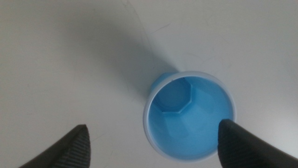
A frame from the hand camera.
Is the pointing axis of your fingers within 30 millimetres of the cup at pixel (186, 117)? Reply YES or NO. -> NO
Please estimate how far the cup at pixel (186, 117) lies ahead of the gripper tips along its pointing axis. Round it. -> About 0.09 metres
